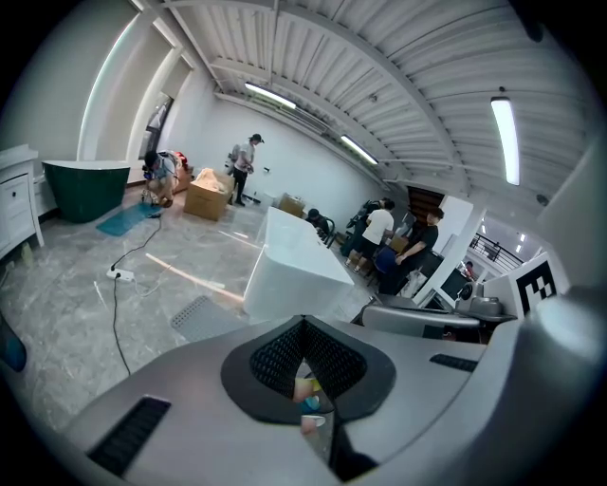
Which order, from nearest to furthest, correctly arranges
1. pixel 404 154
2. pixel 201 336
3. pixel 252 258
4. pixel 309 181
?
pixel 201 336 < pixel 252 258 < pixel 404 154 < pixel 309 181

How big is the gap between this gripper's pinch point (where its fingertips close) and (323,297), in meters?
1.02

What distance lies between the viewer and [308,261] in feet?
5.38

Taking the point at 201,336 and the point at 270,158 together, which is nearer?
the point at 201,336

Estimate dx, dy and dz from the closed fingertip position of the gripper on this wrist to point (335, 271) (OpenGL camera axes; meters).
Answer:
(0.240, -0.156, -0.981)

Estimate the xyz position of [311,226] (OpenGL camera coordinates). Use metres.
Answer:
(0.121, 0.279, -2.117)

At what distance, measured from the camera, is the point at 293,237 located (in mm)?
2052

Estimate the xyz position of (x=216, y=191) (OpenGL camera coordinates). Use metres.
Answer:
(-1.269, 0.790, -1.843)

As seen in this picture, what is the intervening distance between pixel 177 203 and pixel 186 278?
5.669 feet

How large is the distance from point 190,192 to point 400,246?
4233 mm

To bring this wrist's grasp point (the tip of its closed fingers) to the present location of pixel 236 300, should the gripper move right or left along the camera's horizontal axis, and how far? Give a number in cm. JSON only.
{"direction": "left", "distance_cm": 56.0}

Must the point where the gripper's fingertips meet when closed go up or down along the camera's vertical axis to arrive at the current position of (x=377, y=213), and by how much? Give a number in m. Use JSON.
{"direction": "up", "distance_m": 0.662}

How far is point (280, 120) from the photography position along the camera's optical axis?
309.2 centimetres

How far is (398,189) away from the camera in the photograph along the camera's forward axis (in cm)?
417.8

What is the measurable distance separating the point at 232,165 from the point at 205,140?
5.417ft

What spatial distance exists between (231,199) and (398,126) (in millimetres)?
3706

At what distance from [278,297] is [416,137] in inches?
128.13

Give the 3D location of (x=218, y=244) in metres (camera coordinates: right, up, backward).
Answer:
(-1.029, 0.008, -1.594)

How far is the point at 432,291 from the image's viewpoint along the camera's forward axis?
1974 mm

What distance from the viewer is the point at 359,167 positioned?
396.3 centimetres

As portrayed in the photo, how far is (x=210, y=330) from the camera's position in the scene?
0.76 m

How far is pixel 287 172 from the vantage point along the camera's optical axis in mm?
3945

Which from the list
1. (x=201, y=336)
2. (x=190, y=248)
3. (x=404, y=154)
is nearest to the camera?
(x=201, y=336)

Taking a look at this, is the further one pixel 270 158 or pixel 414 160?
pixel 270 158

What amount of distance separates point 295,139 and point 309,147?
1.583ft

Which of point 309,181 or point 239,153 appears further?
point 309,181

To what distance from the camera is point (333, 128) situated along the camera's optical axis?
9.753ft
